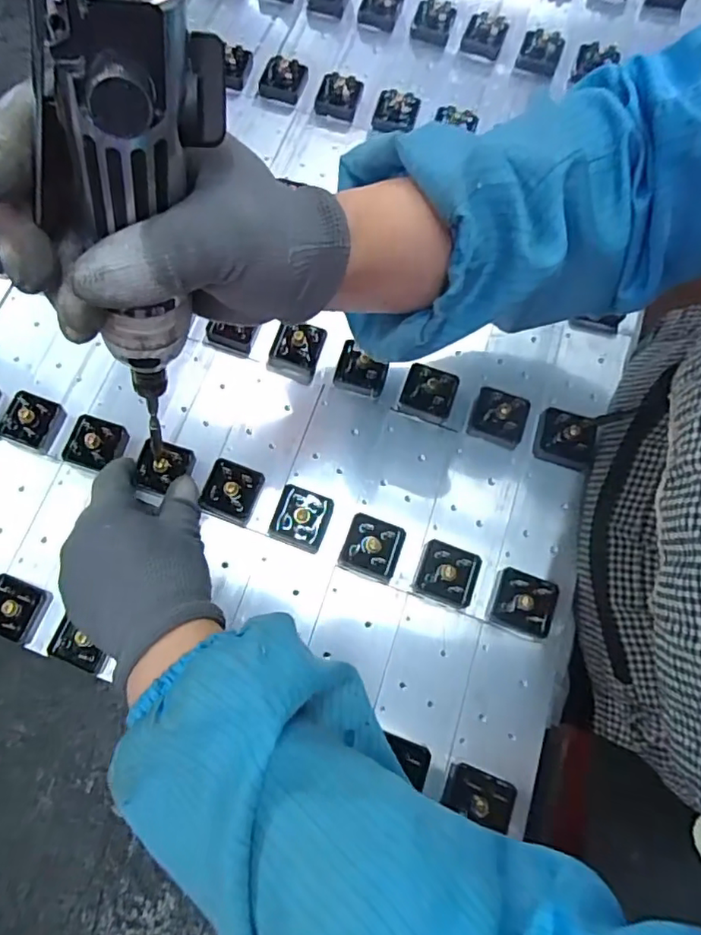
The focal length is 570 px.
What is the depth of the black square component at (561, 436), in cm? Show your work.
Edge pixels: (536, 431), (595, 446)
True size ≈ 4.1 cm
Size in the image = sqrt((595 - 536)^2 + (446 - 431)^2) = 61 px
Distance from the camera = focal length * true size / size in the image = 570 * 4.1 / 61 = 38.3 cm
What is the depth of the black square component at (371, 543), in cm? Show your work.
Edge pixels: (382, 521), (362, 574)
True size ≈ 3.8 cm
Size in the image = sqrt((382 - 362)^2 + (574 - 521)^2) = 57 px
Distance from the camera = focal length * true size / size in the image = 570 * 3.8 / 57 = 38.0 cm
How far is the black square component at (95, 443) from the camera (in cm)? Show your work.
Edge pixels: (70, 434), (123, 454)
True size ≈ 3.9 cm
Size in the image = sqrt((123 - 70)^2 + (454 - 434)^2) = 57 px
Distance from the camera = focal length * true size / size in the image = 570 * 3.9 / 57 = 39.0 cm
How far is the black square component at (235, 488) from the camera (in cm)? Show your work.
Edge pixels: (241, 465), (220, 517)
True size ≈ 3.8 cm
Size in the image = sqrt((241 - 220)^2 + (517 - 465)^2) = 56 px
Distance from the camera = focal length * true size / size in the image = 570 * 3.8 / 56 = 38.7 cm
